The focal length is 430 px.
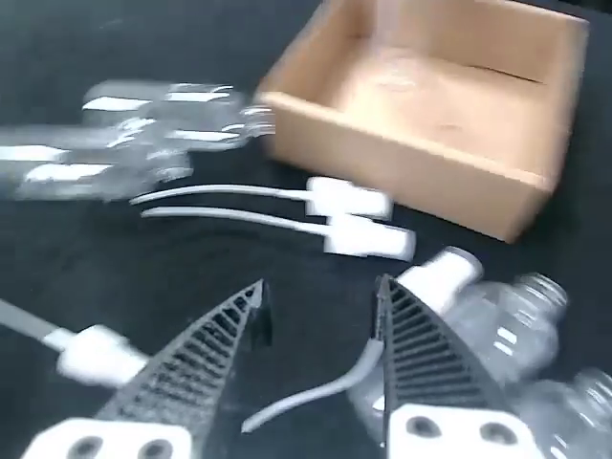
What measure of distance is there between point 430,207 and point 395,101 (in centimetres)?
9.6

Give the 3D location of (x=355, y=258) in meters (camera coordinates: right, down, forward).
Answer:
(0.032, 0.019, 0.249)

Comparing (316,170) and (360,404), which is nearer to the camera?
(360,404)

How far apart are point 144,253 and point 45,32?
0.234m

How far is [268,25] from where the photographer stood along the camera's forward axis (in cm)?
35.7

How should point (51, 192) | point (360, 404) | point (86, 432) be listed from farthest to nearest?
point (51, 192), point (360, 404), point (86, 432)

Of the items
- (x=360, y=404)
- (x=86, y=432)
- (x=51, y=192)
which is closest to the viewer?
(x=86, y=432)

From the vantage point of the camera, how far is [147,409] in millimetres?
83

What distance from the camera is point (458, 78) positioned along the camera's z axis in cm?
31.9

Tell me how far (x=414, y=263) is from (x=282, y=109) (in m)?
0.116

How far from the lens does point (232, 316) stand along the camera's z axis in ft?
0.375

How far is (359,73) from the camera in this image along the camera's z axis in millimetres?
323

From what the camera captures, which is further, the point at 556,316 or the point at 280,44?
the point at 280,44

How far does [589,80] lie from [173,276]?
1.062 ft

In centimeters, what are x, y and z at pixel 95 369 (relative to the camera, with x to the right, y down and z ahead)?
(-10.3, 7.3, 21.9)

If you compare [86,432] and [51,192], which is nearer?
[86,432]

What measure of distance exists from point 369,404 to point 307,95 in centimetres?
19.9

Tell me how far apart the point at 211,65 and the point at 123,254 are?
165 mm

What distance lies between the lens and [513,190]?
0.211 m

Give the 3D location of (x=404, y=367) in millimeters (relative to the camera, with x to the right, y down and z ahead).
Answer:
(22, 30, 93)

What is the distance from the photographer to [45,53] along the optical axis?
1.122 ft

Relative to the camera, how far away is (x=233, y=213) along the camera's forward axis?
0.264 meters

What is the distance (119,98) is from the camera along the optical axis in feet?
1.010
